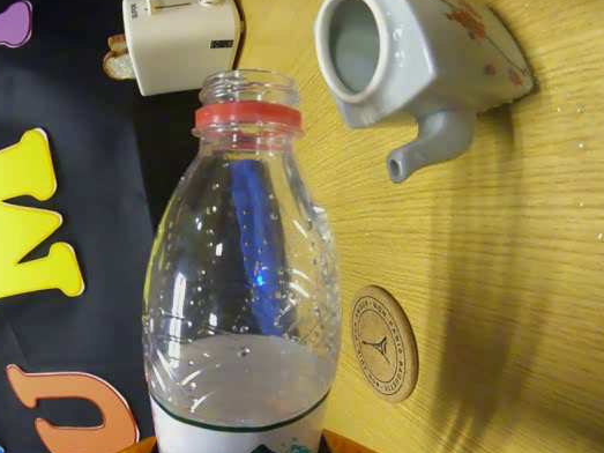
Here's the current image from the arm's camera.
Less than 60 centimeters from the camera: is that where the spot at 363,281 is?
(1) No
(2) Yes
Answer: (2) Yes
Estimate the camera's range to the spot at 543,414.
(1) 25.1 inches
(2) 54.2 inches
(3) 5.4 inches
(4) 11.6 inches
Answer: (3) 5.4 inches
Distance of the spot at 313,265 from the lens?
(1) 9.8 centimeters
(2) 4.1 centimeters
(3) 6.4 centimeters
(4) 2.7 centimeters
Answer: (1) 9.8 centimeters
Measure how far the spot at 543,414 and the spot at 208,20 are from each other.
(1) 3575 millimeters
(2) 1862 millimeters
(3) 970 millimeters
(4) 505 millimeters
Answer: (4) 505 millimeters
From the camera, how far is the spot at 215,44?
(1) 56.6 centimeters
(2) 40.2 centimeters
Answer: (2) 40.2 centimeters
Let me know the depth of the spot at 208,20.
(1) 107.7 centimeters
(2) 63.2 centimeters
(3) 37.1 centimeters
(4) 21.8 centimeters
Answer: (3) 37.1 centimeters
